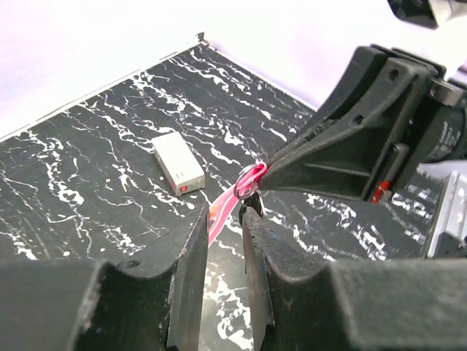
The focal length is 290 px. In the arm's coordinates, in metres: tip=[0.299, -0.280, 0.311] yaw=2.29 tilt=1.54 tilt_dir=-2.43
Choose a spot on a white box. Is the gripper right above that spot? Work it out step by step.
White box: pixel (178, 161)
Where the gripper would land: (187, 328)
Gap right in the image ≈ -0.041 m
Gap up in the image ≈ 0.252 m
Image right, in the arm's axes = (cos(yaw), sin(yaw)) = (cos(2.29), sin(2.29)) = (-0.659, 0.752)
Image up, in the arm's axes = (-sin(yaw), cos(yaw)) = (-0.752, -0.659)
Move = gap right × image right + gap up × image up = -0.041 × (-0.659, 0.752) + 0.252 × (-0.752, -0.659) = (-0.162, -0.197) m
New position = tip + move = (0.299, -0.280) + (-0.162, -0.197) = (0.137, -0.477) m
Length of the move = √((-0.162)² + (-0.197)²) = 0.255 m
Lined up (within 0.02 m)? 0.255 ≥ 0.02, so no
